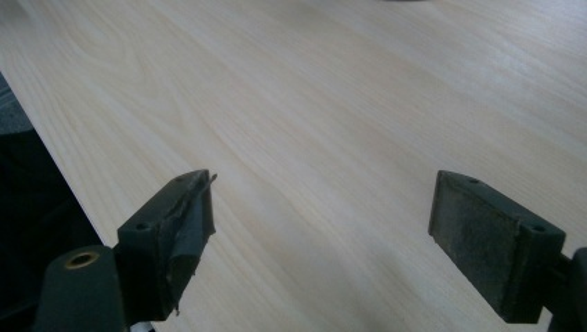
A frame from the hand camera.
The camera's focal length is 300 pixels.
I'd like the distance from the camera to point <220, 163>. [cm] Somewhere near 15.7 centimetres.
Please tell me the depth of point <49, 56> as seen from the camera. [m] 0.209 metres from the camera.
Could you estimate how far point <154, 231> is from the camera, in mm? 63 millimetres or so.
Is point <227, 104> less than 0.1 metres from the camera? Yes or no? No.
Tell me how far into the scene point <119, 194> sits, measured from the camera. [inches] It's roughly 6.0 inches from the lens.
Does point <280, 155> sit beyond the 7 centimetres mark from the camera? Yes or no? Yes.
